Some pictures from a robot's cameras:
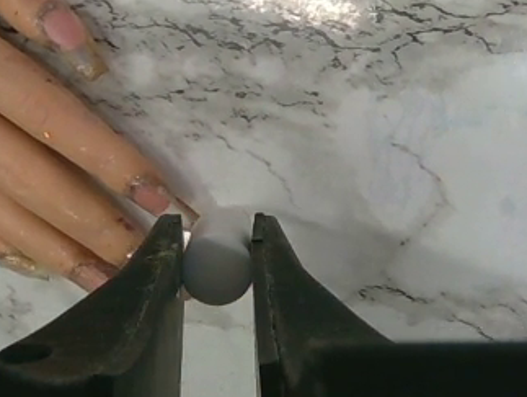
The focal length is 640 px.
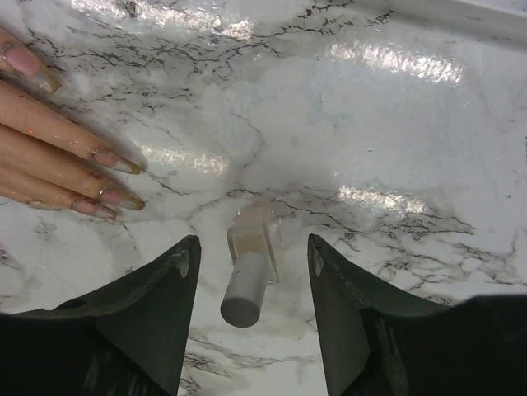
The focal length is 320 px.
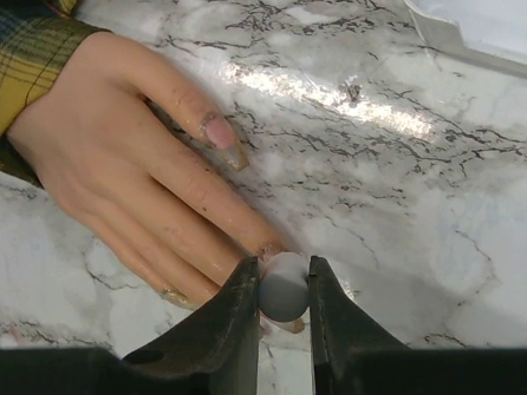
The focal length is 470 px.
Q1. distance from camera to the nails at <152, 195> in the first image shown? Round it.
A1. Roughly 19 centimetres

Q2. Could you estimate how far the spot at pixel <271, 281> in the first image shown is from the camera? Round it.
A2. Roughly 10 centimetres

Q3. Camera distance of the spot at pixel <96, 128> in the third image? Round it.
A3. Roughly 20 centimetres

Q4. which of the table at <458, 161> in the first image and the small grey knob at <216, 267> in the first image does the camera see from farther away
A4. The table

